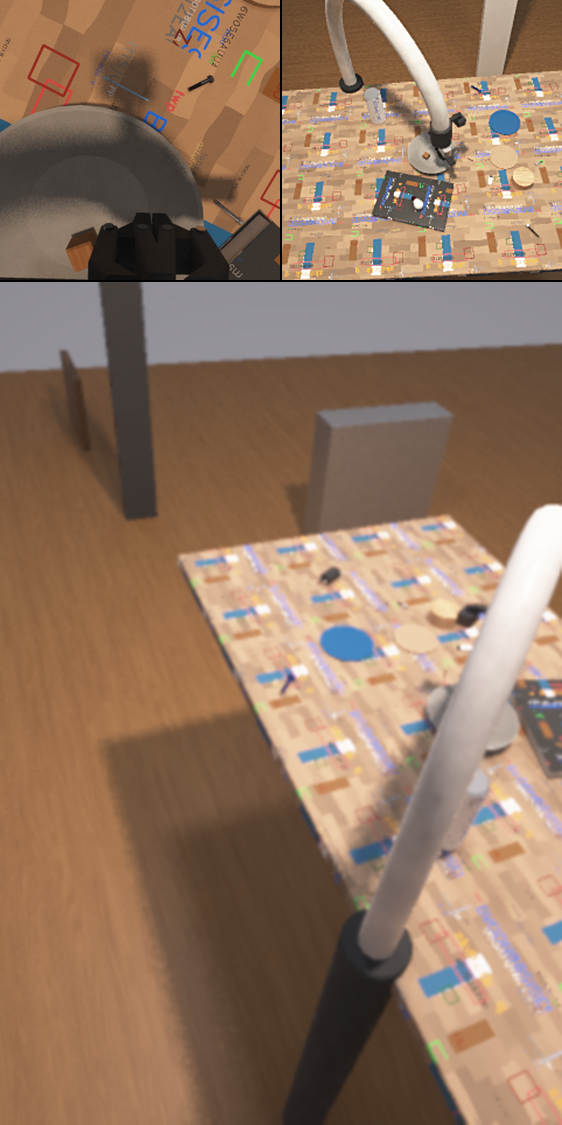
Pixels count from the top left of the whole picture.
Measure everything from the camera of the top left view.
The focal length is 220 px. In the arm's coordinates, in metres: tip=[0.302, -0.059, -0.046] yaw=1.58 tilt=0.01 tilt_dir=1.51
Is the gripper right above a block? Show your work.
Block: at (81, 249)
Spot straight below the gripper: (146, 200)
Offset right in the image ~ -0.042 m
Offset up in the image ~ -0.028 m
Image right, in the arm's axes = (cos(yaw), sin(yaw)) = (cos(1.58), sin(1.58)) = (-0.009, 1.000)
Image up, in the arm's axes = (-sin(yaw), cos(yaw)) = (-1.000, -0.009)
Move = offset right * image right + offset up * image up = -0.042 * (-0.009, 1.000) + (-0.028) * (-1.000, -0.009) = (0.028, -0.042) m
Goal = tip + move = (0.302, -0.059) + (0.028, -0.042) = (0.330, -0.101) m
Length of the move = sqrt(0.028**2 + (-0.042)**2) = 0.050 m
Lined up (within 0.02 m)? 0.050 >= 0.02, so no
